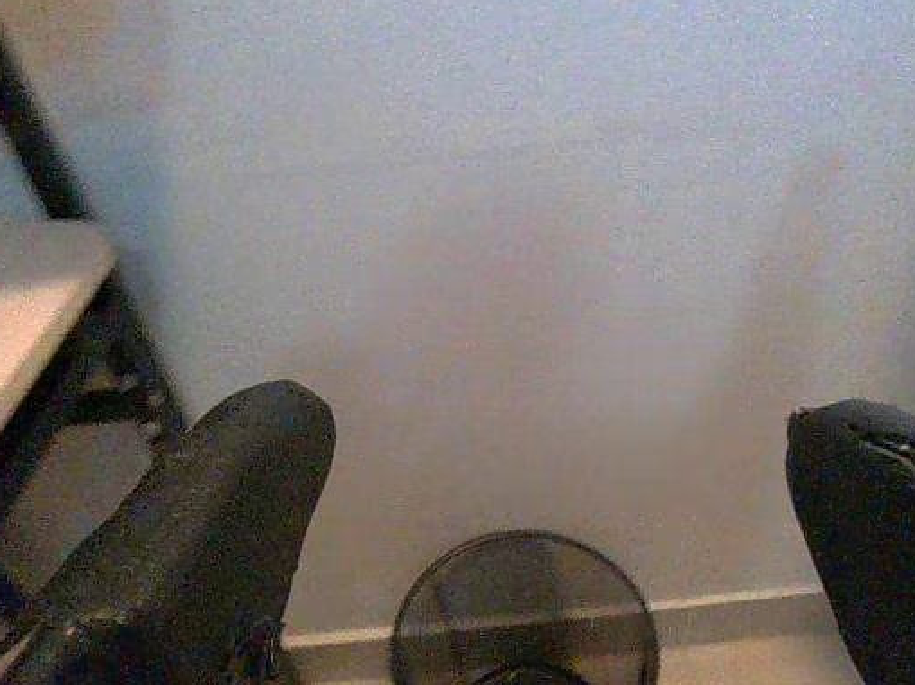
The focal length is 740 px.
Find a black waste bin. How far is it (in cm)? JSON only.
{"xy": [524, 642], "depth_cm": 91.9}
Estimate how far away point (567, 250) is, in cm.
59.8
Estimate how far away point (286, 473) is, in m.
0.083
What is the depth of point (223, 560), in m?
0.068
